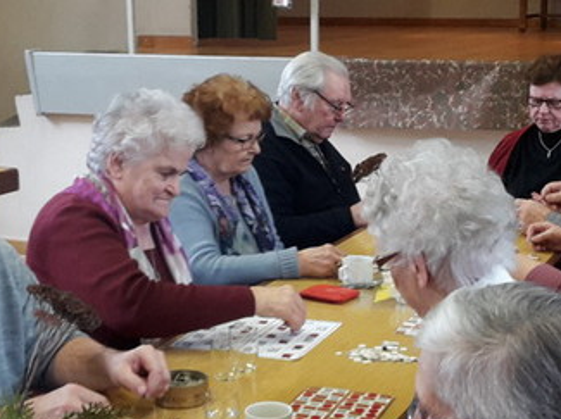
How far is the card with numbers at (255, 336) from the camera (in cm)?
269.3
